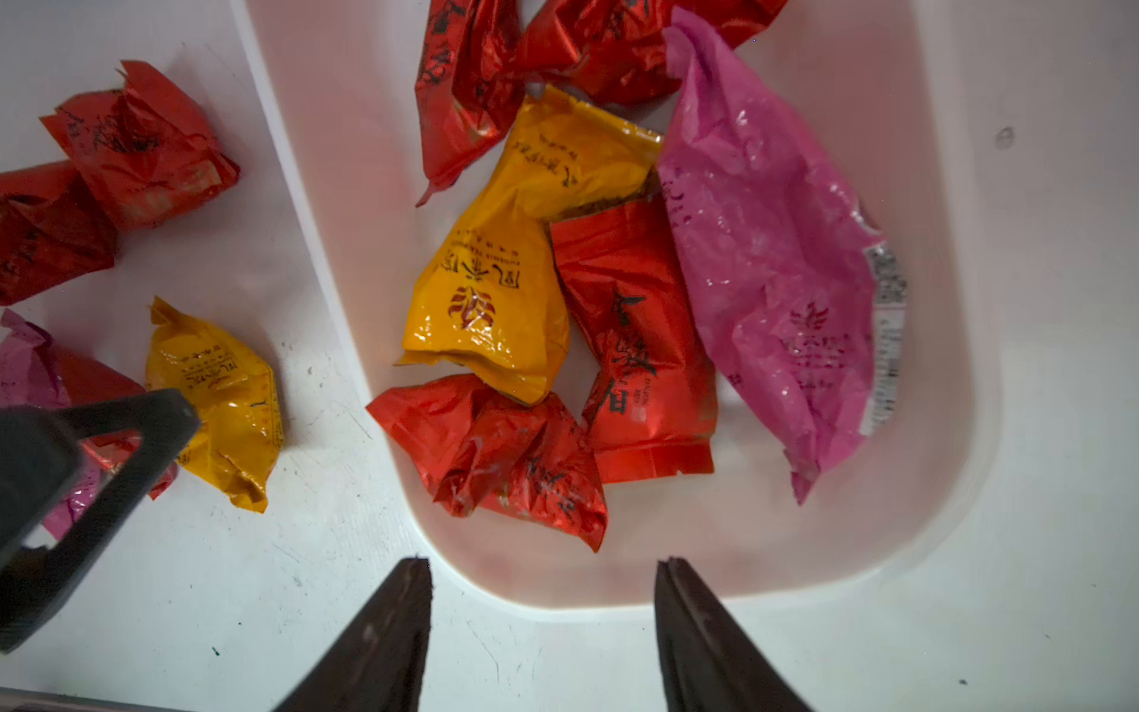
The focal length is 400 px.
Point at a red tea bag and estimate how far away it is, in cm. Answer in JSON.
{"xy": [468, 97], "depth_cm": 13.8}
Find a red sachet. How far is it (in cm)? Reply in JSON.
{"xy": [136, 137], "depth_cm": 18.9}
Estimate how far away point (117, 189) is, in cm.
19.0
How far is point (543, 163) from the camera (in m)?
0.136
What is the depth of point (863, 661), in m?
0.174
